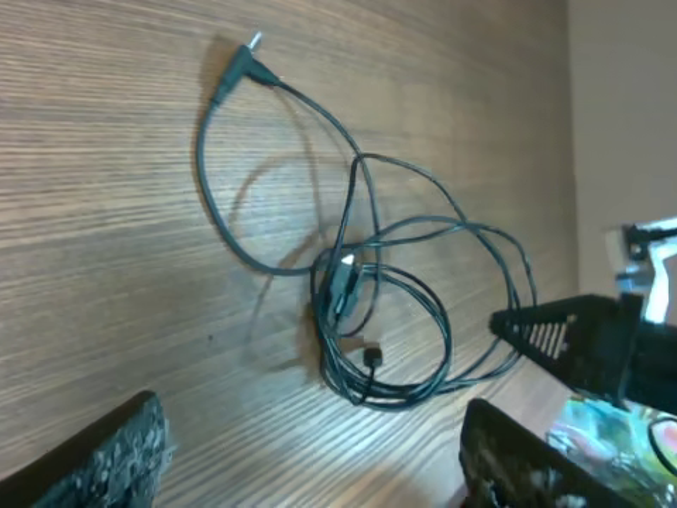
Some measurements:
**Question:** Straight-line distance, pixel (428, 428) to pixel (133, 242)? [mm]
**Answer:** About 340 millimeters, straight-line.

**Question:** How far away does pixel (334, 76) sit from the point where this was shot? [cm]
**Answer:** I'd estimate 34.2 centimeters.

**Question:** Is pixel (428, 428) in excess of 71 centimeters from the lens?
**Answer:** no

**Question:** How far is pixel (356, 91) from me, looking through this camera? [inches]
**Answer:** The camera is 14.2 inches from pixel (356, 91).

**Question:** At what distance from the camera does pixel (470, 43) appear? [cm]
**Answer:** 51.7 centimeters.

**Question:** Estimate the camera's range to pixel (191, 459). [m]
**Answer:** I'd say 0.249 meters.

